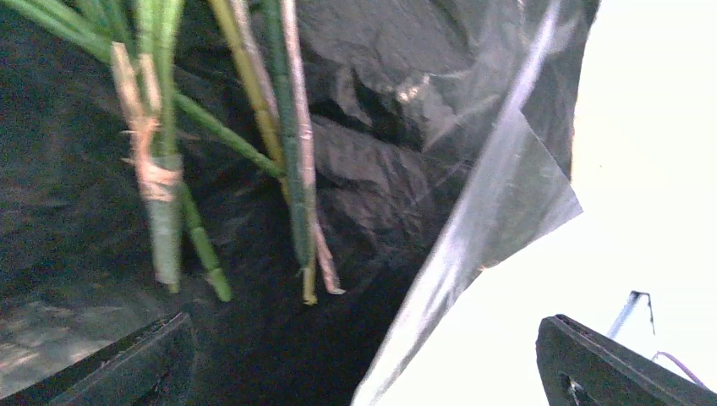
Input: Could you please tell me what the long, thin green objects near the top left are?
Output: They appear to be cut plant stems.
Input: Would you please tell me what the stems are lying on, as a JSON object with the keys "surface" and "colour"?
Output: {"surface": "crinkled plastic sheet", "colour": "black"}
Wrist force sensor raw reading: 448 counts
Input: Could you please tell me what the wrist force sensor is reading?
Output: The wrist force sensor is reading 448 counts.
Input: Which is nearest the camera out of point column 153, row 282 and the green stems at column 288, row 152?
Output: point column 153, row 282
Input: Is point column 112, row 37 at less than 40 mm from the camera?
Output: No
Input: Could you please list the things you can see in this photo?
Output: I can see several plant stems, a crinkled black plastic sheet, a strip of clear plastic, a bright white surface and two dark gripper fingers.
